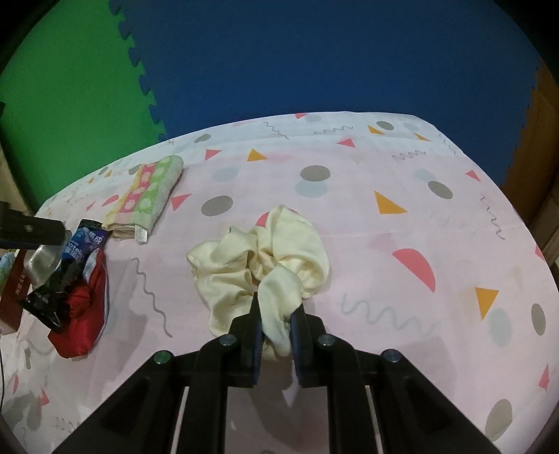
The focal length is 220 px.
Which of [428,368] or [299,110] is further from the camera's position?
[299,110]

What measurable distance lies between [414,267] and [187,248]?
17.5 centimetres

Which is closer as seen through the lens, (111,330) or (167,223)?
(111,330)

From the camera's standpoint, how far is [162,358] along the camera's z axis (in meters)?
0.063

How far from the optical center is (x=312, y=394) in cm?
9.0

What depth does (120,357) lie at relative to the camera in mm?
108

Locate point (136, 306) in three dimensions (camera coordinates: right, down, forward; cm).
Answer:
(-10.9, 5.2, 13.6)

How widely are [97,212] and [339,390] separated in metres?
0.366

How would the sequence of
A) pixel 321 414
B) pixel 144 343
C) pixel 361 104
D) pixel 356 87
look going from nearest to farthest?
pixel 321 414 → pixel 144 343 → pixel 356 87 → pixel 361 104

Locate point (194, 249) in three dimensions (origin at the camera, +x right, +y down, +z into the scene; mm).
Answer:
(-52, 6, 130)

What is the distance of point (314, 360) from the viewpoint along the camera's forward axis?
6.9cm

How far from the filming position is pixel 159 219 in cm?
20.1

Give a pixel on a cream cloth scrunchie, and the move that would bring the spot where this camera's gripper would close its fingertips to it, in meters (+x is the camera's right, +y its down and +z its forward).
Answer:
(262, 258), offset (-0.008, -0.027, -0.016)

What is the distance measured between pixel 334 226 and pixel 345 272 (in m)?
0.042

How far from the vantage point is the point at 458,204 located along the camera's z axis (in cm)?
16.0

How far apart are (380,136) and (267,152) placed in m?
0.171

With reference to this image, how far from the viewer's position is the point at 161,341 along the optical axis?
0.117m

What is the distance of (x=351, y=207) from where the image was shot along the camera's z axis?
0.566ft
